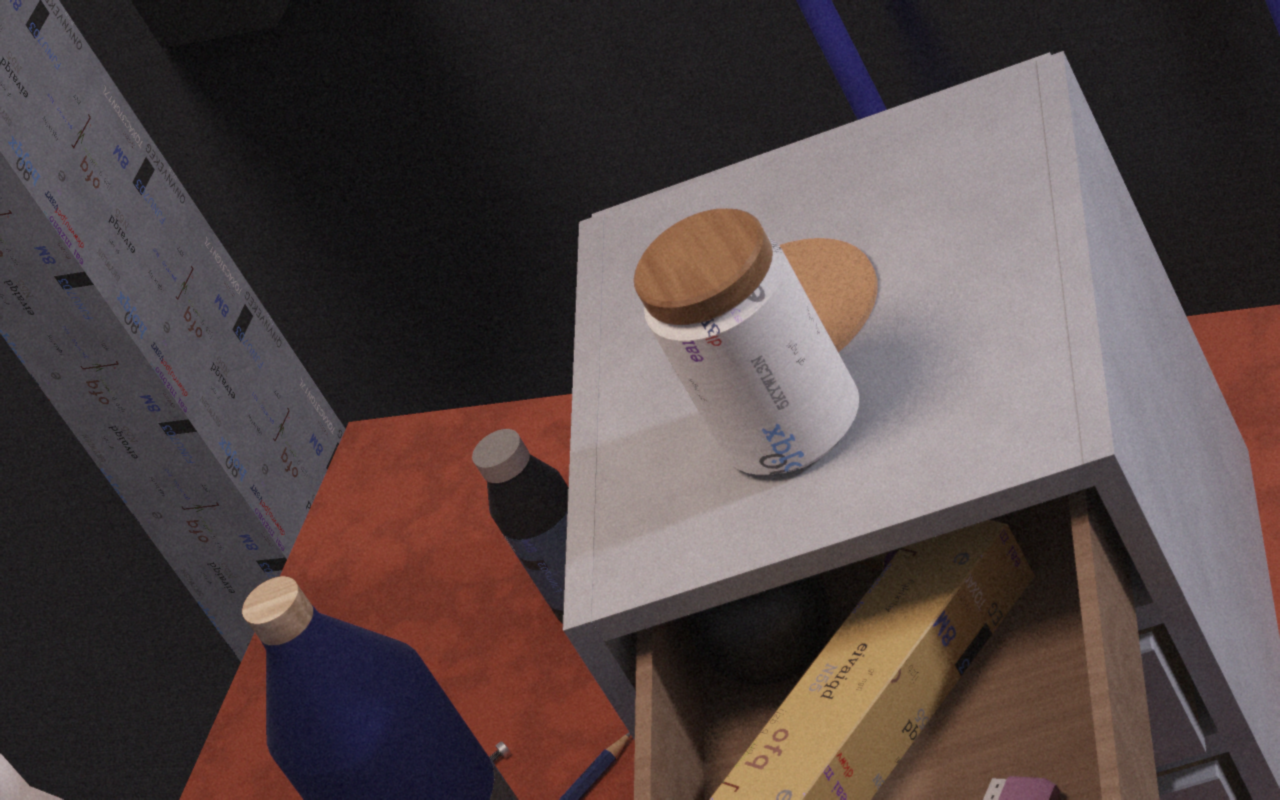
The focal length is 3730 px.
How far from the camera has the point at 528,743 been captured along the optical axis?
6.966 ft

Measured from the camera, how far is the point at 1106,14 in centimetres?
353.1

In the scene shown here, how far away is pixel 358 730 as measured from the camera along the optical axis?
1.802 meters

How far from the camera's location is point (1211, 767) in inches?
69.37

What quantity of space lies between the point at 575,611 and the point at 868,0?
2076mm

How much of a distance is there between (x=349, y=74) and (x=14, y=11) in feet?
3.517

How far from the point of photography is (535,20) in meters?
3.963

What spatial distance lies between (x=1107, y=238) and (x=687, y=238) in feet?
0.785

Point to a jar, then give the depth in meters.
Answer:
(745,342), 1.670 meters

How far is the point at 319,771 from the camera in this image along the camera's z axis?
180.9 centimetres

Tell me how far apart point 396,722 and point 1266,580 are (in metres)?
0.472

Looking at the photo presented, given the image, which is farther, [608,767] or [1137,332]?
[608,767]

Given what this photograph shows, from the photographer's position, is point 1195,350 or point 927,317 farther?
point 1195,350

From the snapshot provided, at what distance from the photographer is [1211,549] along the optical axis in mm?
1812

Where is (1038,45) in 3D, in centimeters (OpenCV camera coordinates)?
(37.8, -33.6, 354.2)

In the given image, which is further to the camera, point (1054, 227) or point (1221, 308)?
point (1221, 308)

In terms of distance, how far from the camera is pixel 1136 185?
3.326 m

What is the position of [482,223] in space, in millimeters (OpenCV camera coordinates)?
(-157, -176, 3729)
